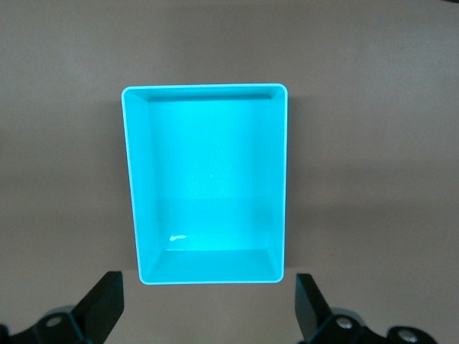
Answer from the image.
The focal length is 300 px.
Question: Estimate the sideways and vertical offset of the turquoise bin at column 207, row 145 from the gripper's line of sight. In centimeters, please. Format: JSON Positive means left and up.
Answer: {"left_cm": 2.9, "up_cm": 6.6}

